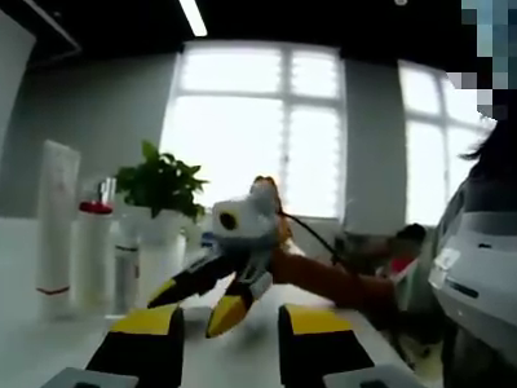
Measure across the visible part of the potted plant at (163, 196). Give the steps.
Real span ≈ 32.4 cm
Edge pixels: (130, 167), (194, 222)
Span in the image = sqrt((194 - 130)^2 + (222 - 167)^2) = 84 px
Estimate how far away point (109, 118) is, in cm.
263.6
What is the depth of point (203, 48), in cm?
272.4
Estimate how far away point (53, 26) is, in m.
2.141
